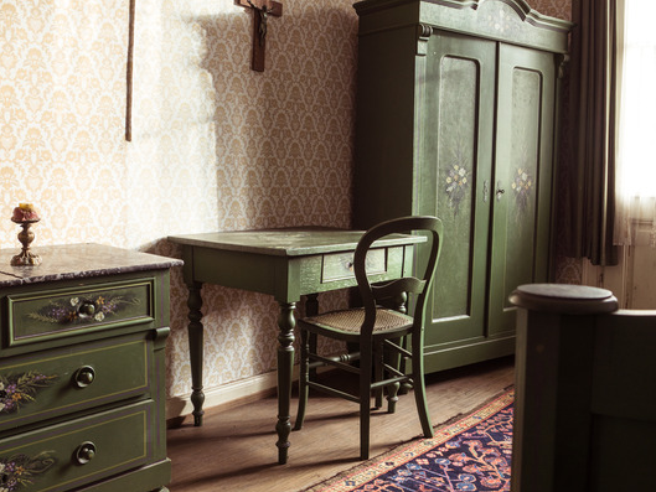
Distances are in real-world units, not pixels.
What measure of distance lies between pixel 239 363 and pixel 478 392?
1192 mm

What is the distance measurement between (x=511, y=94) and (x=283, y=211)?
4.56ft

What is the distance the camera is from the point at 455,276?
11.7ft

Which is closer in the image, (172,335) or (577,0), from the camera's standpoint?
(172,335)

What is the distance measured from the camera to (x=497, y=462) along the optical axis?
2.58 meters

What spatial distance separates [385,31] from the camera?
3.43m

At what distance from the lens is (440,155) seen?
3.40 m

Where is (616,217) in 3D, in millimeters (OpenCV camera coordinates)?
(1671, -165, 3894)

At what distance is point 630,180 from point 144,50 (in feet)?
8.89

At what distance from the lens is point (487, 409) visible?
3.16 m

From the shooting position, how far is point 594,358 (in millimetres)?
820

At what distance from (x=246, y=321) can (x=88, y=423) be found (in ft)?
4.19

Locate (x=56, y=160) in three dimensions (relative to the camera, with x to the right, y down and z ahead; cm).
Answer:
(-99, -31, 258)

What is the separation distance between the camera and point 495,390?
3450 mm

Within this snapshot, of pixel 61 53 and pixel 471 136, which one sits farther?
pixel 471 136

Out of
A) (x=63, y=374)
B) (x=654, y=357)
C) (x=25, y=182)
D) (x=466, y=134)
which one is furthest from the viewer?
(x=466, y=134)

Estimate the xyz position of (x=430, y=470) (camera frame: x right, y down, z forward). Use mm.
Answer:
(380, 826, 2524)

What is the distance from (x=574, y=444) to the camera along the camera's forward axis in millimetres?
833

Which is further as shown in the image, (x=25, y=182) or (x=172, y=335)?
(x=172, y=335)

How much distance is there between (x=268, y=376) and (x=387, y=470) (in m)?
1.04

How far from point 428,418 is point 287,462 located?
1.97ft

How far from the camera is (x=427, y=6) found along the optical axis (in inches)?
128

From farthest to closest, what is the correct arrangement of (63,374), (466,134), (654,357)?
(466,134), (63,374), (654,357)
